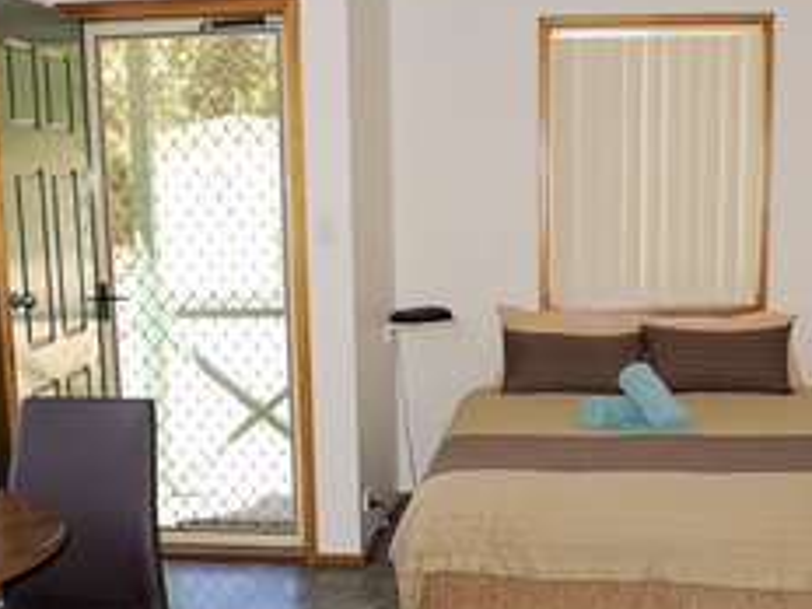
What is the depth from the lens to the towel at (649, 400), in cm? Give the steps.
Edge pixels: (625, 366), (676, 430)
Physical size across the line of sight ≈ 30.2 cm
Apparent size = sqrt((676 - 625)^2 + (430 - 366)^2) = 82 px
Focal length ≈ 1170 px
Distance = focal length * physical size / apparent size = 1170 * 30.2 / 82 = 430.9 cm
